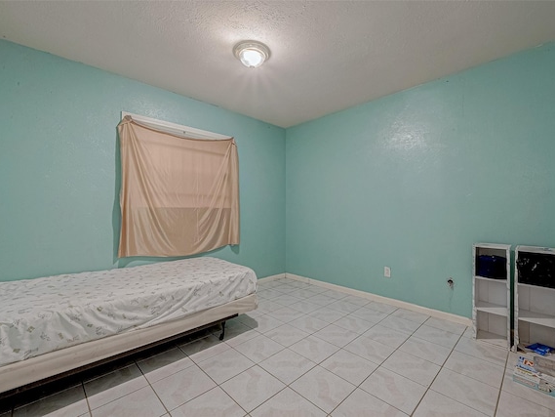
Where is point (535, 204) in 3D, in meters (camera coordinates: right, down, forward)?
(2.25, -0.03, 2.16)

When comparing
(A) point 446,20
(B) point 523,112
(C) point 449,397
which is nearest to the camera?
(C) point 449,397

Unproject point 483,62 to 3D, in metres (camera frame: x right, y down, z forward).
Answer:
(2.00, -1.41, 2.40)

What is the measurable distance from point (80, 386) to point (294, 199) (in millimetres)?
3291

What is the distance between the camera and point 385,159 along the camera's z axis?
10.1 ft

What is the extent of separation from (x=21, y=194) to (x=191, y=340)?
6.33 feet

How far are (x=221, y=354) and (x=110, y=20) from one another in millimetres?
2740

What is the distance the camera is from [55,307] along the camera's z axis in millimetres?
1536

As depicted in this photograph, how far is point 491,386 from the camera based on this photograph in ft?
5.37

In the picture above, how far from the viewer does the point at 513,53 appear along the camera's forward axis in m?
2.24

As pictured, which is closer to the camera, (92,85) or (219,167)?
(92,85)

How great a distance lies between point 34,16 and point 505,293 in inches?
177

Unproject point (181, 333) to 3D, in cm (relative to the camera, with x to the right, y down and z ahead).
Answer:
(-77, 101, 201)

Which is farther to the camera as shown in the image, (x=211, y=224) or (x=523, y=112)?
(x=211, y=224)

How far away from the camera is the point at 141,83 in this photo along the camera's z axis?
277 centimetres

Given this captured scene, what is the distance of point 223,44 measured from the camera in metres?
2.12

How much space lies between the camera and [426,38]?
6.71 ft

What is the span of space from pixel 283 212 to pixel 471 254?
2630 mm

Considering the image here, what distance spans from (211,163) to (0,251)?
2103 millimetres

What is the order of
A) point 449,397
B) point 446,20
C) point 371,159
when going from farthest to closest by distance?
point 371,159 > point 446,20 > point 449,397

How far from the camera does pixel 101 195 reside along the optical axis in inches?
98.5

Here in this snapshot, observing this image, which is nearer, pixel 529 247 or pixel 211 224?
pixel 529 247

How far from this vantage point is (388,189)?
10.1 ft
